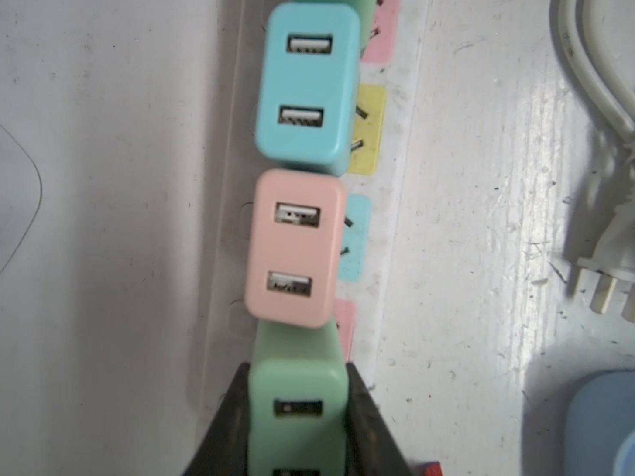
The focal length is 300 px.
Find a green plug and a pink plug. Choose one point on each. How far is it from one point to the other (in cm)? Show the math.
Green plug: pixel (296, 409), depth ≈ 7.5 cm
Pink plug: pixel (294, 247), depth ≈ 8.1 cm
Gap in the image plane ≈ 3.8 cm
Depth gap = 8.1 − 7.5 = 0.6 cm
Straight-line distance = √(gap in the image plane² + depth gap²) = √(3.8² + 0.6²) = 3.8 cm
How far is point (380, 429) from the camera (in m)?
0.07
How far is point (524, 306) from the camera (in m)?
0.14
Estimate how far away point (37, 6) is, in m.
0.18
